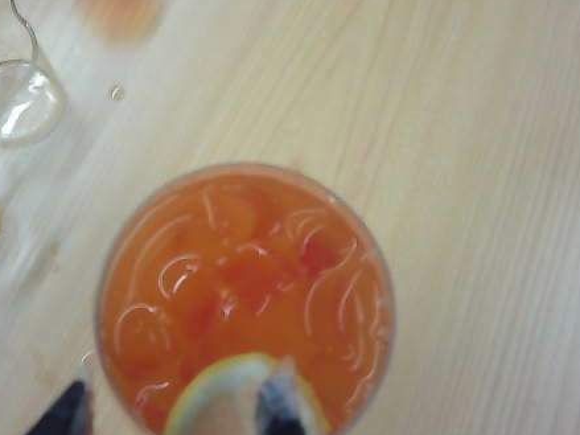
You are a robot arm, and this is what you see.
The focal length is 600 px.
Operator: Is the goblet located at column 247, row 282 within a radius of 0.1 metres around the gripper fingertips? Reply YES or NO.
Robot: YES.
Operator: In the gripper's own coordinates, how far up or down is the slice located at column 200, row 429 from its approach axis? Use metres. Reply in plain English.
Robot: In the gripper frame, the vertical correction needed to align with the slice located at column 200, row 429 is 0.009 metres down.
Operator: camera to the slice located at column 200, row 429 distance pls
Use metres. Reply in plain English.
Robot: Relative to the camera, the slice located at column 200, row 429 sits at a depth of 0.102 metres.
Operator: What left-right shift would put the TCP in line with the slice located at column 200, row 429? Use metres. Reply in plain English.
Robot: The lateral shift required before the jaws line up with the slice located at column 200, row 429 is 0.004 metres to the right.
